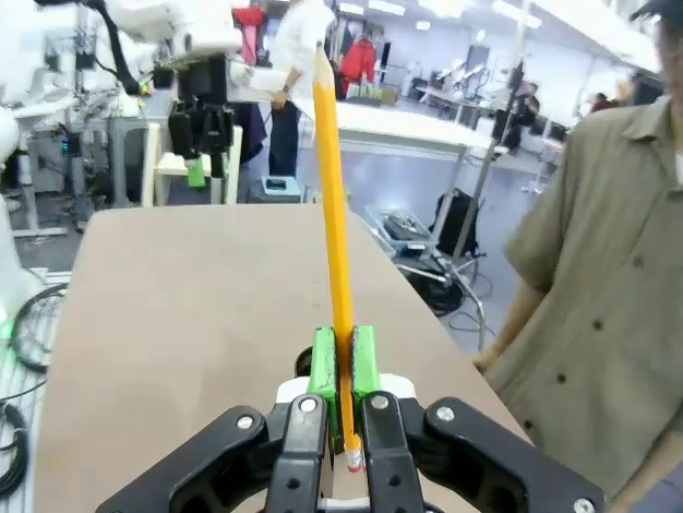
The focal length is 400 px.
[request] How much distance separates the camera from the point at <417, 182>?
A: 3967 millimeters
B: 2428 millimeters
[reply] A
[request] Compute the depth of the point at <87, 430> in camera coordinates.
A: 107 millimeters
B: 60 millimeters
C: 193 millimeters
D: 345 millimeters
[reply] D
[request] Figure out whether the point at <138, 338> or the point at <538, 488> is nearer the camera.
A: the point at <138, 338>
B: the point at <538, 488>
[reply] B
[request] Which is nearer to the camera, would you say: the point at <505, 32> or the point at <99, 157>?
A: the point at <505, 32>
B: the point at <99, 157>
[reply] B
